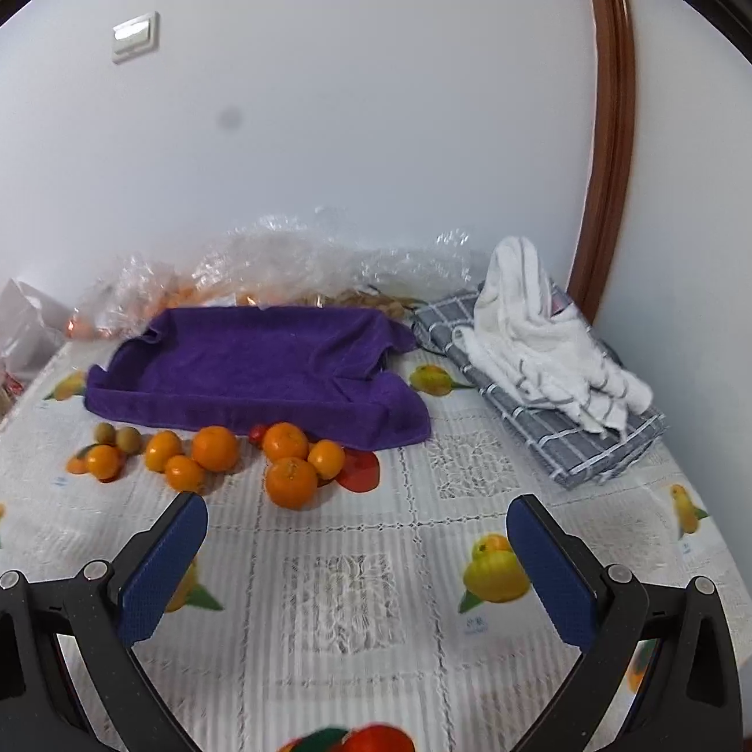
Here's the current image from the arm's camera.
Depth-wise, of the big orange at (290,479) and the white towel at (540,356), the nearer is the big orange.
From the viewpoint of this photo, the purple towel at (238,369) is 40.9 centimeters away.
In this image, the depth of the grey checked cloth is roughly 27.7 centimeters.
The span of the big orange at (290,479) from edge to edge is 4.0 centimeters.
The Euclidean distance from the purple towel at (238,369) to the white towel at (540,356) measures 34.1 centimeters.
